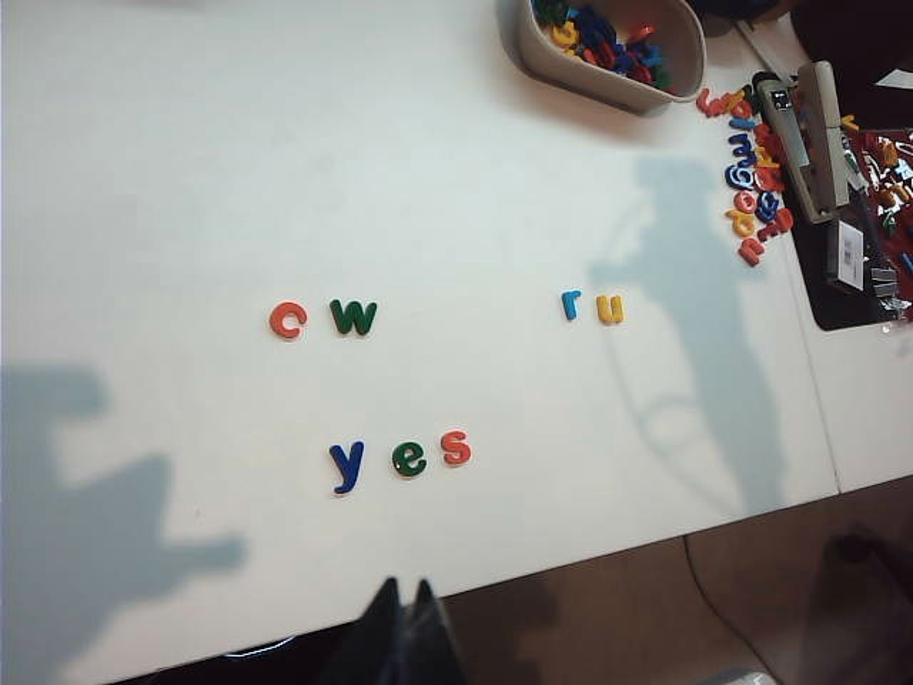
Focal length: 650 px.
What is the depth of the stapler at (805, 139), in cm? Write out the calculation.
Real span ≈ 14.6 cm
Edges: (794, 85), (823, 222)
Span in pixels = √((823 - 794)² + (222 - 85)²) = 140 px
Depth = focal length × real span / span in pixels = 650 × 14.6 / 140 = 67.8 cm
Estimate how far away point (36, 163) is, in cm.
39.7
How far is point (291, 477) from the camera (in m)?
0.42
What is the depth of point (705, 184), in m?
0.64
